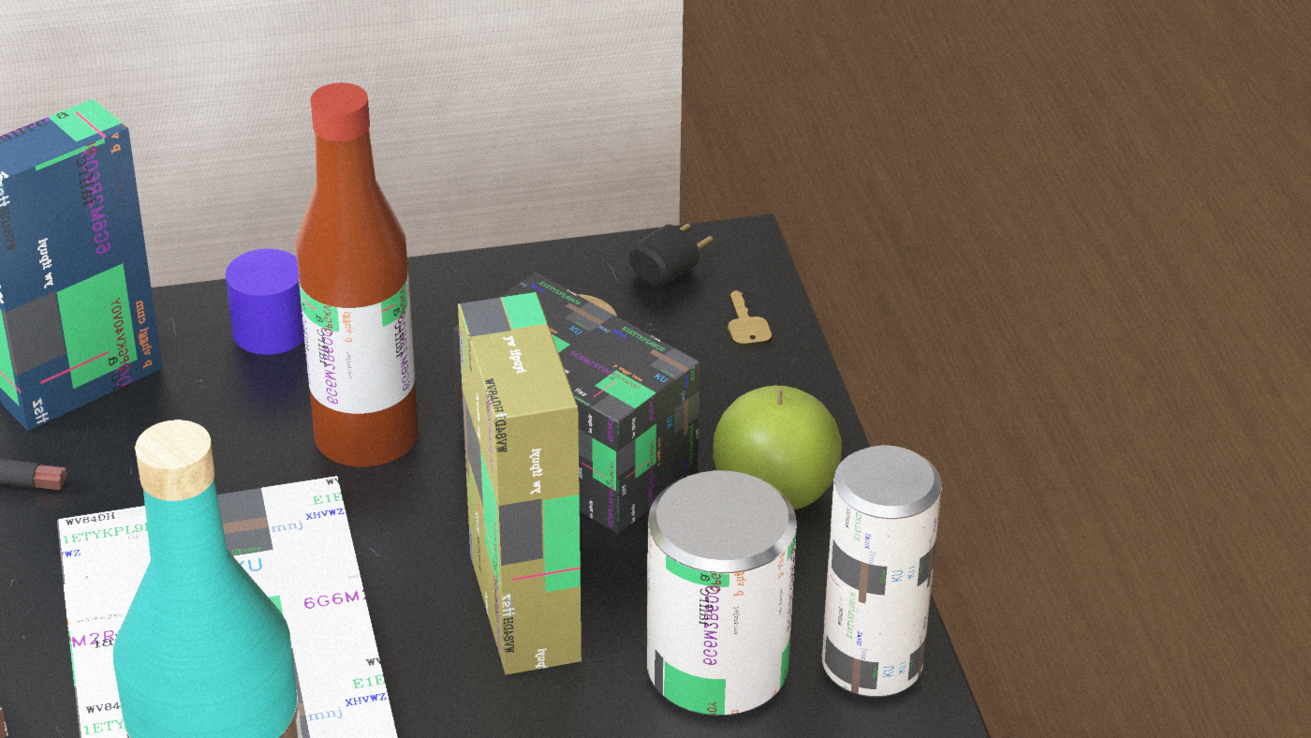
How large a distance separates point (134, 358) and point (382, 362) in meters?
0.179

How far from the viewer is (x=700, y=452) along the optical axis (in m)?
1.521

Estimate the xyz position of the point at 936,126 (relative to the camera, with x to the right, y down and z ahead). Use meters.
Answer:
(0.345, -0.297, 3.247)

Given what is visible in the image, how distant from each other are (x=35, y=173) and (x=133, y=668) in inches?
16.32

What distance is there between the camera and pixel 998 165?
3185 mm

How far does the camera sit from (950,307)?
297.0 centimetres

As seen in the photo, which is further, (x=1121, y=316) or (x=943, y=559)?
(x=1121, y=316)

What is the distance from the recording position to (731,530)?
1.309m

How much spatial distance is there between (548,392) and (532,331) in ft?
0.160

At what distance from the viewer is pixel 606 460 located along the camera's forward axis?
143.9cm

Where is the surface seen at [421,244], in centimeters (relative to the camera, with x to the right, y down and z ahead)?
(-18.1, -9.6, 205.6)

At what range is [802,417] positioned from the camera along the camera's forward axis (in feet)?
4.748

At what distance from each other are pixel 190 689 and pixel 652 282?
59.4cm

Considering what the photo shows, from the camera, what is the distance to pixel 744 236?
1.682 meters

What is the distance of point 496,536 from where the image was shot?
1.331 m

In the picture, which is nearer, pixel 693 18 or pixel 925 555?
pixel 925 555

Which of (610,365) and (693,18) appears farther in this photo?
(693,18)
